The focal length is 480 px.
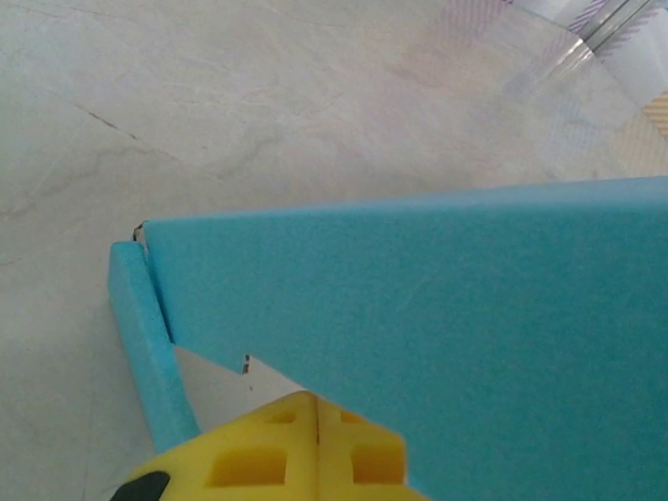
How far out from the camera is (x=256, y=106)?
20.2 cm

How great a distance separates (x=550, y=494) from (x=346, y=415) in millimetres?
39

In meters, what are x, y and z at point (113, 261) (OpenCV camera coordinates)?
(-0.054, 0.003, 0.115)

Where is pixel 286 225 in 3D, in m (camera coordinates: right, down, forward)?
(-0.007, -0.004, 0.069)

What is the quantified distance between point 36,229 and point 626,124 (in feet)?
1.77

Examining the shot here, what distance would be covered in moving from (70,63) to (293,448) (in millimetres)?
157

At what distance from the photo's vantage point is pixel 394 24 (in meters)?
0.33

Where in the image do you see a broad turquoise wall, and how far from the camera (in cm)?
(481, 335), 4.8 cm

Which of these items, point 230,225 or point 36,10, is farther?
point 36,10

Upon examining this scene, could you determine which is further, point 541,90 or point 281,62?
point 541,90

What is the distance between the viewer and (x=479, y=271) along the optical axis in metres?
0.05

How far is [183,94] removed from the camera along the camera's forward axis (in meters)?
0.18

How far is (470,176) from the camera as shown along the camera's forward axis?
0.27 m

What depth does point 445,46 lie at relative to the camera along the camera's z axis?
356mm

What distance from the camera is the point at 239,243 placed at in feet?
0.26

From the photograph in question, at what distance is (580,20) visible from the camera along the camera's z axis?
2.098ft

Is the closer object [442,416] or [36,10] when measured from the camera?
[442,416]

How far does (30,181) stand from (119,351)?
2.20 inches
